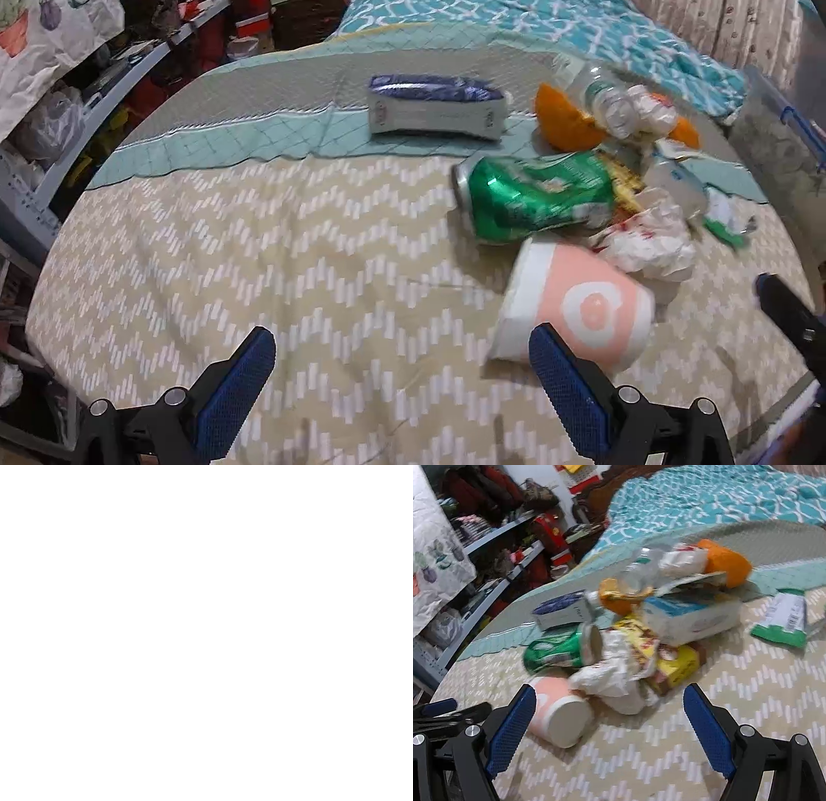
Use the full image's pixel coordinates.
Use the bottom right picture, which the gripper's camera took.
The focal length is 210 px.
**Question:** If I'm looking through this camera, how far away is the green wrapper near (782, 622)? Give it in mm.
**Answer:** about 181 mm

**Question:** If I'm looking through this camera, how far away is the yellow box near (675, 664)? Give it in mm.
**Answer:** about 194 mm

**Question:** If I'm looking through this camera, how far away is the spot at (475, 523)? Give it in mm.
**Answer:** about 1184 mm

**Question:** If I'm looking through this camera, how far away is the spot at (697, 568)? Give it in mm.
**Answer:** about 249 mm

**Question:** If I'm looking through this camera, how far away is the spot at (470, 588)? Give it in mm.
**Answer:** about 1169 mm

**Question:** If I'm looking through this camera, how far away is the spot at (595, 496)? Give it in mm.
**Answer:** about 1947 mm

